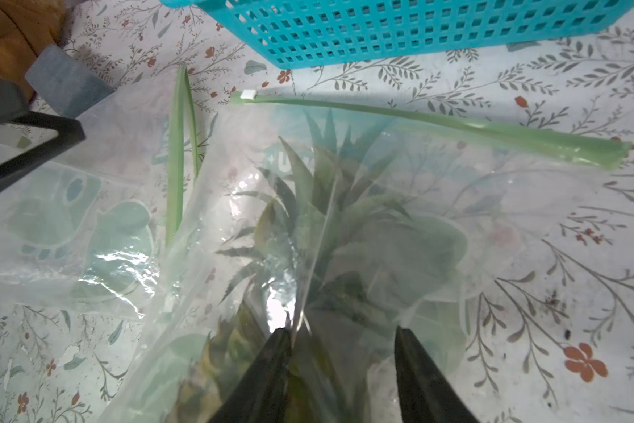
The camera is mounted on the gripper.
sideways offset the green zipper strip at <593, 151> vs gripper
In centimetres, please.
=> Right 15.8 cm.
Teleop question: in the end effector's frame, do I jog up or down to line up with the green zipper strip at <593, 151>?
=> Up.
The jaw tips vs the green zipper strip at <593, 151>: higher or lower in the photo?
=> Lower.
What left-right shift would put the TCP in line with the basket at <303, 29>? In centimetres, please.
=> Left 3.5 cm.
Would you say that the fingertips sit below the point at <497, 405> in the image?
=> No.
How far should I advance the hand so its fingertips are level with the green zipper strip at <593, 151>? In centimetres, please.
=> Approximately 9.1 cm.
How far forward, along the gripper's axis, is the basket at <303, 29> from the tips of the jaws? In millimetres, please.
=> Approximately 182 mm.
